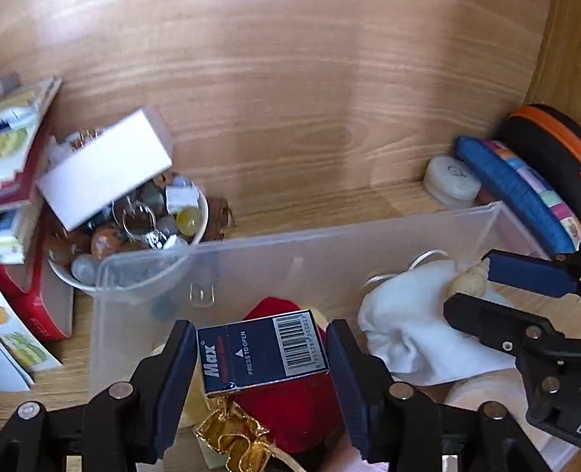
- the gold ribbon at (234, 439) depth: 11.0 cm.
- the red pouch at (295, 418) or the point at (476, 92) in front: The red pouch at (295, 418).
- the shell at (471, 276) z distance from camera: 15.1 cm.
